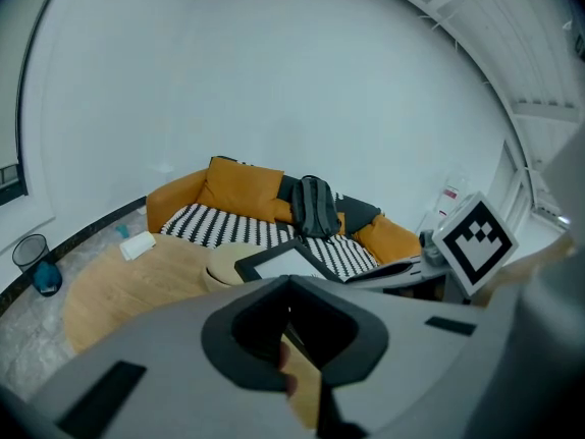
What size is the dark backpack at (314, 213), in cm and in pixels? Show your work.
Physical size ≈ 44.3 cm
Endpoints: (304, 176), (320, 236)
Size in the image = √((320 - 304)² + (236 - 176)²) = 62 px
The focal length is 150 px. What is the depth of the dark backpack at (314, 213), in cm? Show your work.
Distance from the camera = focal length × physical size / size in the image = 150 × 44.3 / 62 = 107.2 cm
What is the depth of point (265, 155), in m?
1.154
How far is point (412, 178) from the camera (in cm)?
120.6
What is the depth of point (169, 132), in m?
1.077
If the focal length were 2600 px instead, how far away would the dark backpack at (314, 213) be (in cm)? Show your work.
Distance from the camera = focal length × physical size / size in the image = 2600 × 44.3 / 62 = 1857.7 cm
